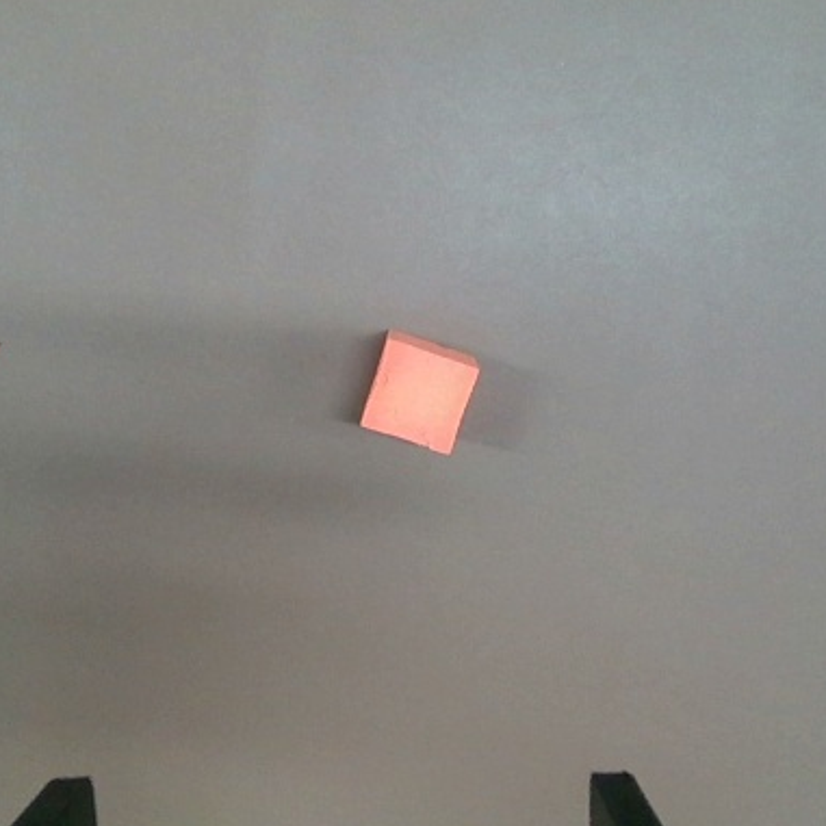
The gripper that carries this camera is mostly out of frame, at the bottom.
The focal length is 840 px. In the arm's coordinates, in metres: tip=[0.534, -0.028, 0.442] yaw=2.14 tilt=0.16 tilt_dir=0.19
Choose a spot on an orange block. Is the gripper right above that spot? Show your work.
Orange block: at (421, 391)
Spot straight below the gripper: (413, 415)
Error right in the image: about 0.005 m
Error up in the image: about 0.016 m
Image right, in the arm's axes = (cos(yaw), sin(yaw)) = (cos(2.14), sin(2.14)) = (-0.539, 0.842)
Image up, in the arm's axes = (-sin(yaw), cos(yaw)) = (-0.842, -0.539)
Move = error right * image right + error up * image up = 0.005 * (-0.539, 0.842) + 0.016 * (-0.842, -0.539) = (-0.016, -0.004) m
New position = tip + move = (0.534, -0.028) + (-0.016, -0.004) = (0.518, -0.032) m
Distance to move = sqrt((-0.016)^2 + (-0.004)^2) = 0.016 m
Lined up (within 0.02 m)? 0.016 < 0.02, so yes
